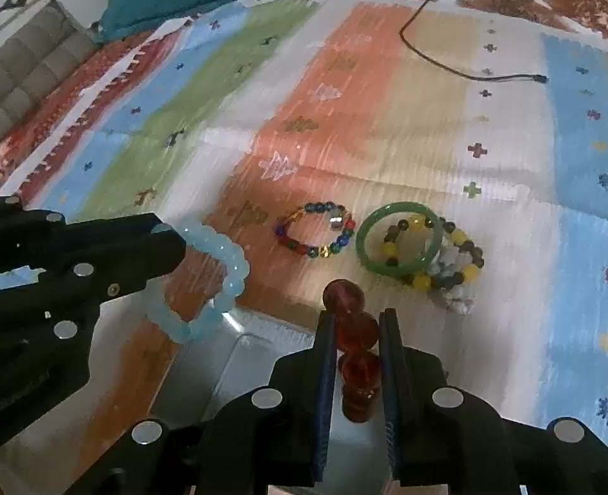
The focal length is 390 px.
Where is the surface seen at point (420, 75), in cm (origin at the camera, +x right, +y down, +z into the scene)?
(14.0, -21.5, 43.8)

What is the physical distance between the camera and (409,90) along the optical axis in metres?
0.424

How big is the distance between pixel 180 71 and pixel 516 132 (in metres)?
0.485

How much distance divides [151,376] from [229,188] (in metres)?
0.192

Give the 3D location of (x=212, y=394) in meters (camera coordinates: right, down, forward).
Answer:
(-0.068, 0.104, 0.262)

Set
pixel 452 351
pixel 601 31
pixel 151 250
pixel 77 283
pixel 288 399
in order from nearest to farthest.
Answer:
pixel 288 399 → pixel 77 283 → pixel 151 250 → pixel 452 351 → pixel 601 31

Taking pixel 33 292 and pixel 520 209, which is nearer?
pixel 33 292

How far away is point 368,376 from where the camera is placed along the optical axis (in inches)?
4.59

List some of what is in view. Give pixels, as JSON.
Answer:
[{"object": "full ring", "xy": [203, 283]}, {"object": "red bead bracelet", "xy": [356, 350]}]

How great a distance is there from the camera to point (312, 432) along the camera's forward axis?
74mm

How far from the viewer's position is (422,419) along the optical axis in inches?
2.91

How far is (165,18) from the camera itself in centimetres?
66.8

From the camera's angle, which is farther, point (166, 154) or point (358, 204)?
point (166, 154)

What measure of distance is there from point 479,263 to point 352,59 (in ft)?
1.096

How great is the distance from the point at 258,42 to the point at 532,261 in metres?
0.498

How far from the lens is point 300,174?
1.232ft

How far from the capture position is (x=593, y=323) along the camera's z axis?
0.239 metres

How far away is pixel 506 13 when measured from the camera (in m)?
0.524
